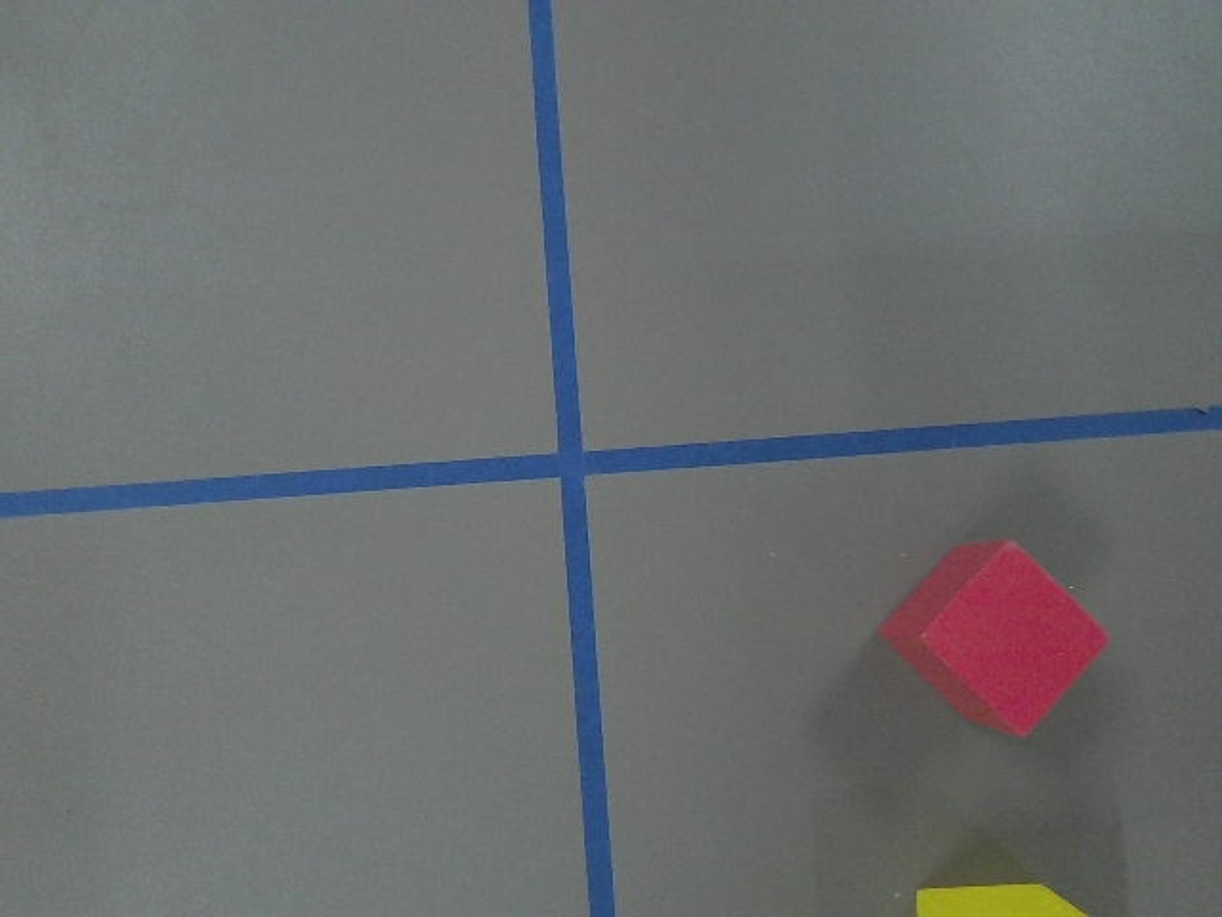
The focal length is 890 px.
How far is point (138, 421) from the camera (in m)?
0.369
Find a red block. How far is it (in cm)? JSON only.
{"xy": [990, 629], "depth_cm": 31.3}
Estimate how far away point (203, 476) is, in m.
0.367
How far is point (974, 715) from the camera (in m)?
0.339
